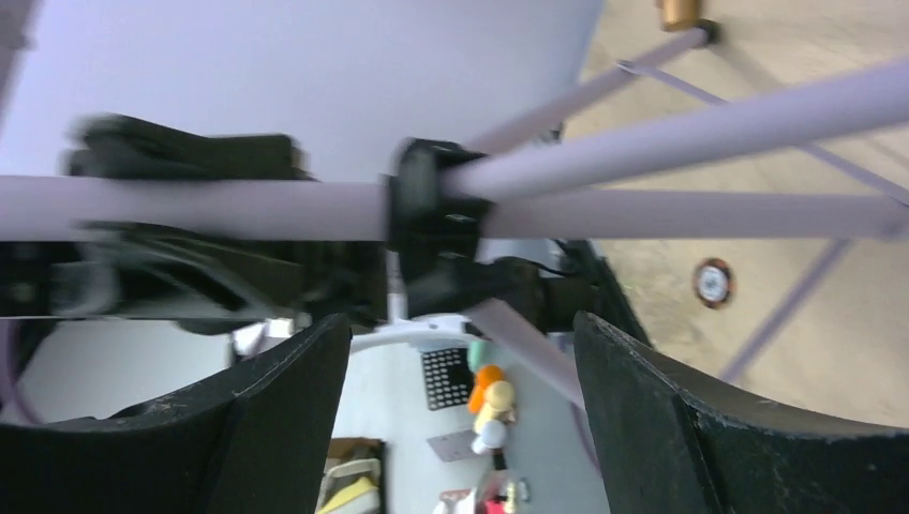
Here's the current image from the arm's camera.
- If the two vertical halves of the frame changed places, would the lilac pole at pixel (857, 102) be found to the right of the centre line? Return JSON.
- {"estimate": "no"}
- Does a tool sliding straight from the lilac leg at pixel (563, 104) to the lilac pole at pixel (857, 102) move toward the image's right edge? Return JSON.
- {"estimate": "yes"}
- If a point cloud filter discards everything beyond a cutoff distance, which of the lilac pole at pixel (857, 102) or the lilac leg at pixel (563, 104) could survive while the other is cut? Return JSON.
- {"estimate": "the lilac pole"}
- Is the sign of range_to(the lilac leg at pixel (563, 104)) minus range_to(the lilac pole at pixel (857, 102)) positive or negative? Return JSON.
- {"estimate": "positive"}
